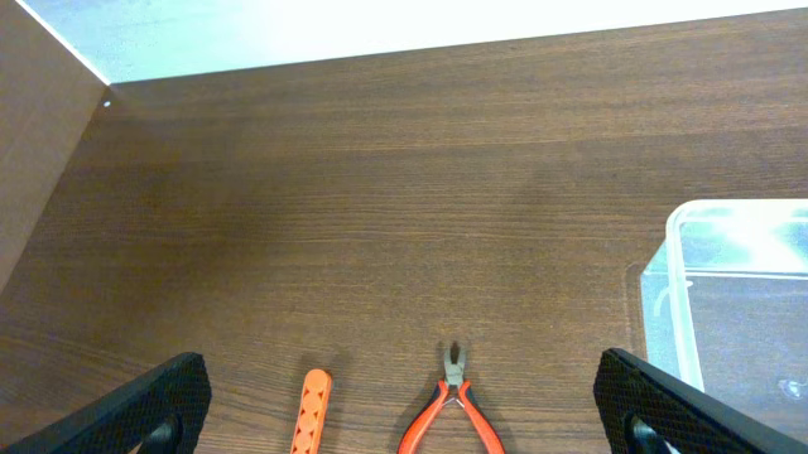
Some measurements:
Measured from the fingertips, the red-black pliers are 24 cm away.
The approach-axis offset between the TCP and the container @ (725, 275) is 20 cm.
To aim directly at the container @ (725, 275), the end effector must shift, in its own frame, down.
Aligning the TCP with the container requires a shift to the right.
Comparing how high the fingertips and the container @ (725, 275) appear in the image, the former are lower.
